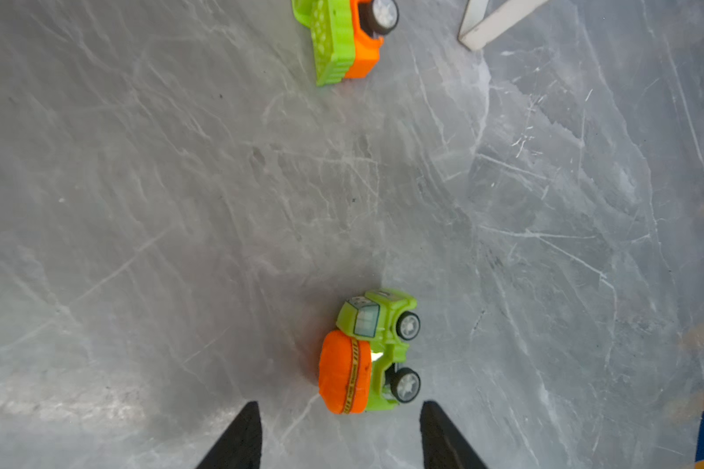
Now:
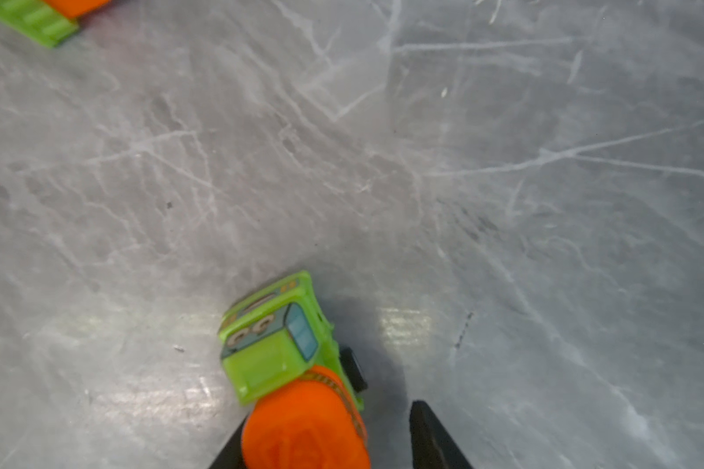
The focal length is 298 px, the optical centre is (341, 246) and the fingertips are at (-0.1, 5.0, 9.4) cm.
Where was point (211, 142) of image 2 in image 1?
[383, 171]
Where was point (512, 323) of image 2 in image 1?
[500, 321]
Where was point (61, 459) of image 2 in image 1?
[243, 353]
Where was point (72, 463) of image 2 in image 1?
[249, 358]
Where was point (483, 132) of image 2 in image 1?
[505, 211]
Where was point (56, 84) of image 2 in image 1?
[312, 106]
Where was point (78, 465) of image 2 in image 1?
[252, 360]
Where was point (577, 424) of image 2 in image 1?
[519, 389]
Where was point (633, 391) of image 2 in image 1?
[545, 374]
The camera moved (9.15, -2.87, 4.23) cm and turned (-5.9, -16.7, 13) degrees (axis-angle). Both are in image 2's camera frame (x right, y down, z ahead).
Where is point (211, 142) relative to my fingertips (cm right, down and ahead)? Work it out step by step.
Match in image 1: (383, 171)
Lens distortion: small
With the camera's turn undone = (383, 171) rotated by (5.9, 16.7, -13) degrees = (456, 111)
Disparity in x = 456 - 211 = 245 px
Pixels from centre = 456 - 341 = 115 px
Depth = (focal length × move right - pixels from centre × move ahead) / disparity = (298 × 9.15 - 115 × 4.23) / 245 = (2726.7 - 486.45) / 245 = 2240.25 / 245 = 9.1 cm
Right of the camera ≈ -4.0 cm
Down from the camera ≈ -3.0 cm
From the fingertips = (right, down, depth) - fingertips = (-4.0, -3.0, 9.1) - (-0.1, 5.0, 9.4) = (-3.9, -8.0, -0.3) cm
Between the fingers? no
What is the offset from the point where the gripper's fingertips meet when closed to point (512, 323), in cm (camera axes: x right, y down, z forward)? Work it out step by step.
Match in image 1: (500, 321)
Lens distortion: small
With the camera's turn undone = (500, 321) rotated by (5.9, 16.7, -13) degrees = (646, 246)
Disparity in x = 646 - 512 = 134 px
Pixels from centre = 646 - 341 = 305 px
Depth = (focal length × move right - pixels from centre × move ahead) / disparity = (298 × 9.15 - 305 × 4.23) / 134 = (2726.7 - 1290.15) / 134 = 1436.55 / 134 = 10.7 cm
Right of the camera ≈ 6.2 cm
Down from the camera ≈ 2.6 cm
From the fingertips = (right, down, depth) - fingertips = (6.2, 2.6, 10.7) - (-0.1, 5.0, 9.4) = (6.3, -2.4, 1.3) cm
Between the fingers? no
